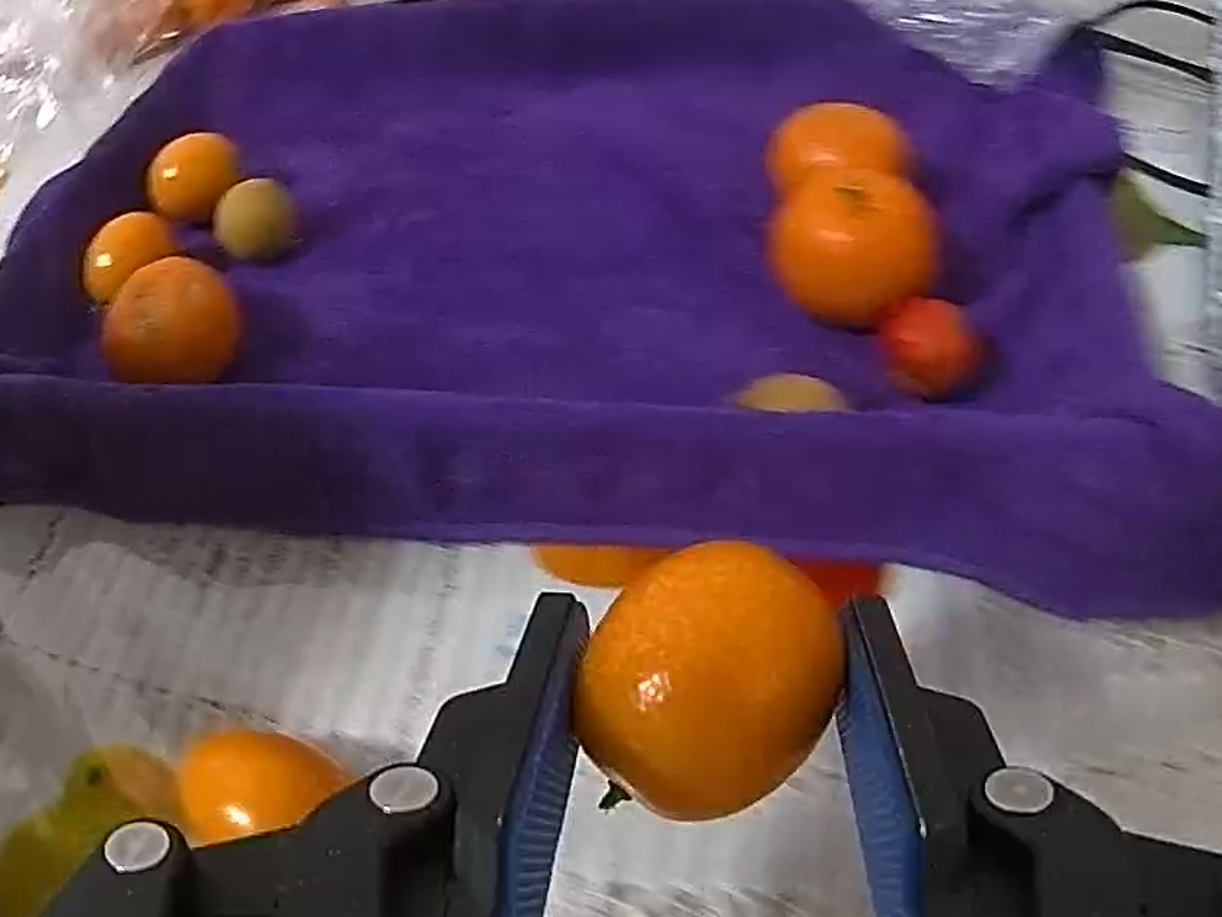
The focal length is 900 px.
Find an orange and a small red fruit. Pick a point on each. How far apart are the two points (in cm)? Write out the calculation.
Orange: pixel (712, 674), depth ≈ 10.1 cm
Small red fruit: pixel (930, 345), depth ≈ 20.6 cm
Offset in the image plane ≈ 6.8 cm
Depth offset = 20.6 − 10.1 = 10.5 cm
Straight-line distance = √(offset in the image plane² + depth offset²) = √(6.8² + 10.5²) = 12.5 cm
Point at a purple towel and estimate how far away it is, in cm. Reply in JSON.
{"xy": [527, 300], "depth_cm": 24.5}
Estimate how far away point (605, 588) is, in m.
0.19
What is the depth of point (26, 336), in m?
0.22
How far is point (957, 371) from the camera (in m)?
0.21
